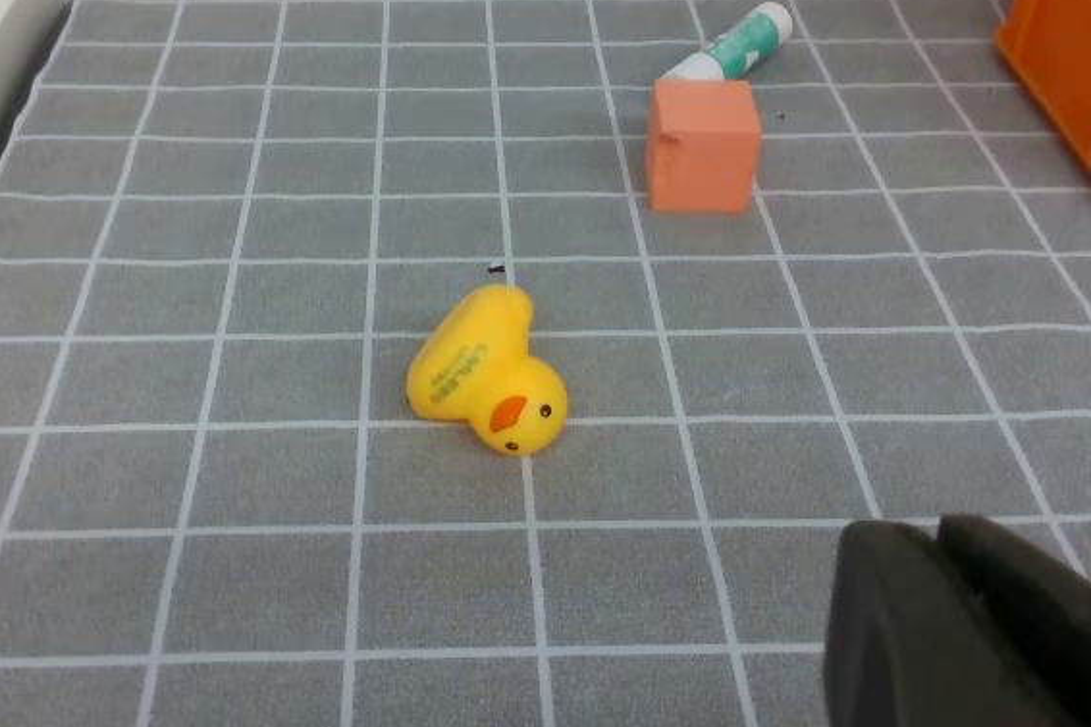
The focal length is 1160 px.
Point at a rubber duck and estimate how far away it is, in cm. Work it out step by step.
Pixel: (477, 373)
Opposite edges: (432, 335), (567, 396)
Size in pixels = √((567 - 432)² + (396 - 335)²) = 148 px
True size ≈ 4.1 cm
Distance = focal length · true size / size in pixels = 1160 · 4.1 / 148 = 32.1 cm
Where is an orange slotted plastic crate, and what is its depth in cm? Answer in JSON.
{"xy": [1045, 35], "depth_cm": 46.2}
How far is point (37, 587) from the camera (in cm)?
29.1
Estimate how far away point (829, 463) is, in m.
0.325
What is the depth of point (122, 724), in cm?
26.4
